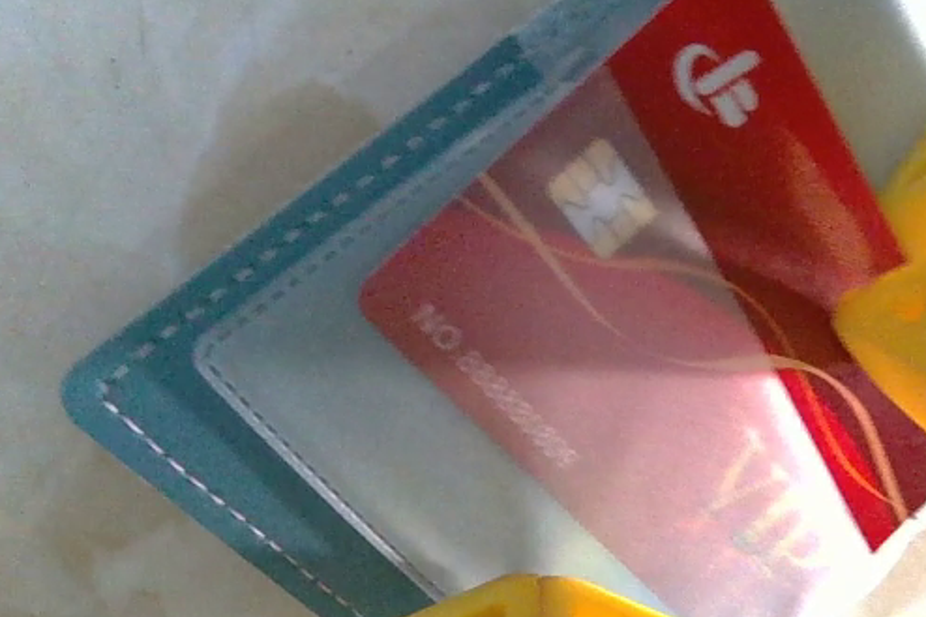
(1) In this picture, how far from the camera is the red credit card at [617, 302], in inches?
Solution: 3.5in
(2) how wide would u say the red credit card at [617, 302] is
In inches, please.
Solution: 2.2in
